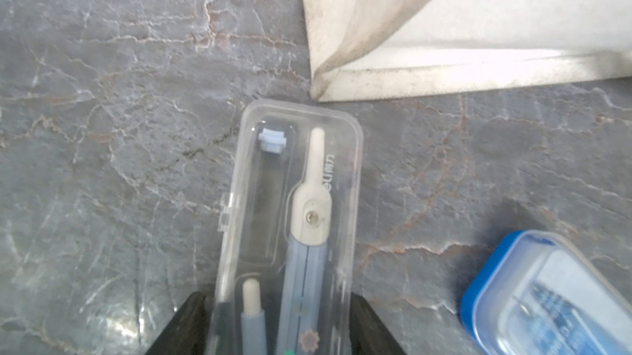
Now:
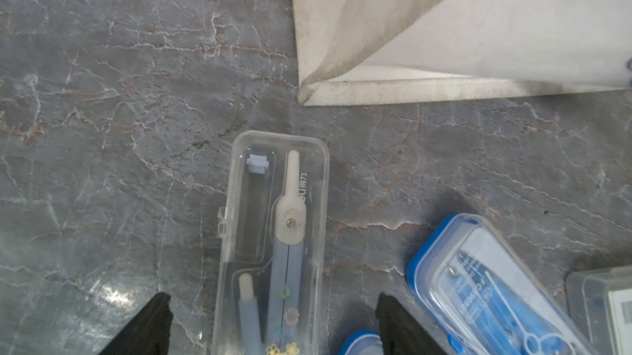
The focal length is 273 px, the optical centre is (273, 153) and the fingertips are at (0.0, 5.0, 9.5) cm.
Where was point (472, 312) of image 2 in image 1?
out of view
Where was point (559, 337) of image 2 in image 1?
out of view
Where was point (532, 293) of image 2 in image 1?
out of view
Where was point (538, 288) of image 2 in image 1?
out of view
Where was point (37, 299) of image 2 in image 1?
out of view
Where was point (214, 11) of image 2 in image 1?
out of view
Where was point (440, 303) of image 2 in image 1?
[513, 354]
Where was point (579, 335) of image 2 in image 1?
out of view
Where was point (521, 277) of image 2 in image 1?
[620, 316]
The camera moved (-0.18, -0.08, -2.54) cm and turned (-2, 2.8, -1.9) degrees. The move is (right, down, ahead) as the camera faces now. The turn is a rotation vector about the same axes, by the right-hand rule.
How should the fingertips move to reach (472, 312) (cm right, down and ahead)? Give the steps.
Same point in image 1: out of view, so can't triangulate
Estimated depth ≈ 12.1 cm
Right of the camera ≈ 8.8 cm
Down from the camera ≈ 6.6 cm
From the fingertips = (right, down, depth) - fingertips = (8.8, 6.6, 12.1) - (0.0, 5.0, 9.5) = (8.8, 1.6, 2.6) cm
Between the fingers? no
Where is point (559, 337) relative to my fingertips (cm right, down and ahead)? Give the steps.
Same point in image 1: out of view, so can't triangulate
Estimated depth ≈ 13.0 cm
Right of the camera ≈ 13.6 cm
Down from the camera ≈ 8.3 cm
From the fingertips = (right, down, depth) - fingertips = (13.6, 8.3, 13.0) - (0.0, 5.0, 9.5) = (13.6, 3.3, 3.5) cm
Between the fingers? no
